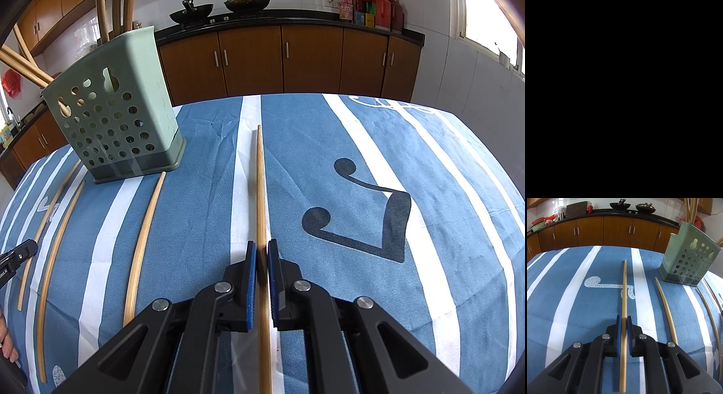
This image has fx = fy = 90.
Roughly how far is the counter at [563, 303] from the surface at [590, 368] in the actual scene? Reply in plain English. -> Between the counter at [563, 303] and the surface at [590, 368], the distance is 0.130 m.
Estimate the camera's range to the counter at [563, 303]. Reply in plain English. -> The camera depth at the counter at [563, 303] is 0.134 m.
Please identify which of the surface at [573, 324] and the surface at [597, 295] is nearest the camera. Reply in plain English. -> From the camera's viewpoint, the closer of the surface at [573, 324] and the surface at [597, 295] is the surface at [573, 324].
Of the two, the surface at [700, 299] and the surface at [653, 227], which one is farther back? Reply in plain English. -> In terms of distance to the camera, between the surface at [700, 299] and the surface at [653, 227] the larger belongs to the surface at [653, 227].
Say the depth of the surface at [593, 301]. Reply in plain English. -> The camera sees the surface at [593, 301] at a depth of 0.146 m.
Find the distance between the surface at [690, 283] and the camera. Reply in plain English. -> The camera is separated from the surface at [690, 283] by 0.204 m.
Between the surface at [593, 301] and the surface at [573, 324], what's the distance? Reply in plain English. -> The Euclidean distance from the surface at [593, 301] to the surface at [573, 324] measures 0.052 m.
